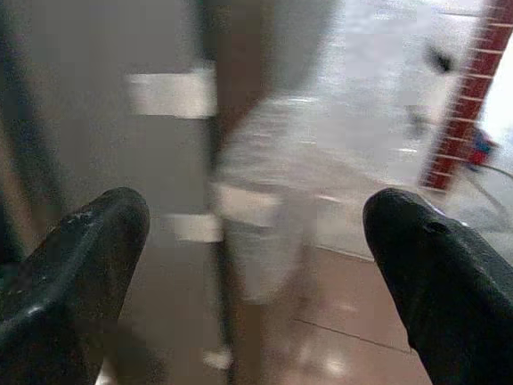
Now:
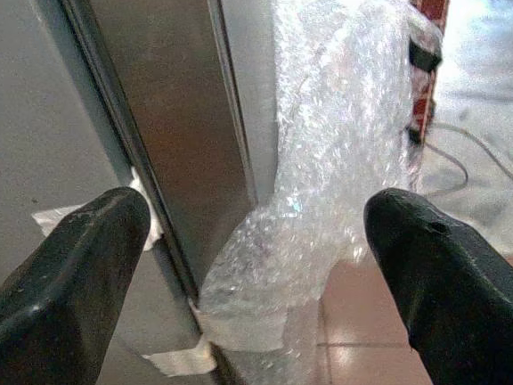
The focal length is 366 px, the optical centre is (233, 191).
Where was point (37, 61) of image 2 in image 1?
out of view
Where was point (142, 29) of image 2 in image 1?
out of view
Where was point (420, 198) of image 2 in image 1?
on the gripper
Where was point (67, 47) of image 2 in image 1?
out of view
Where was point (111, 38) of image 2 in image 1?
out of view
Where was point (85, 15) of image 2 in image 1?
out of view
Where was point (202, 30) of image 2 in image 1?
out of view
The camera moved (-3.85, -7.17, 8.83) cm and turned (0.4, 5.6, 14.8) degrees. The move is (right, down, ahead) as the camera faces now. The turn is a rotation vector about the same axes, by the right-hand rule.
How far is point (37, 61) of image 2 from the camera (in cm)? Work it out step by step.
In image 1: out of view, so can't triangulate
Depth by eye ~ 14.9 cm
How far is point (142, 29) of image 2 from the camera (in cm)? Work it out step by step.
In image 1: out of view, so can't triangulate
Depth by eye ~ 13.9 cm
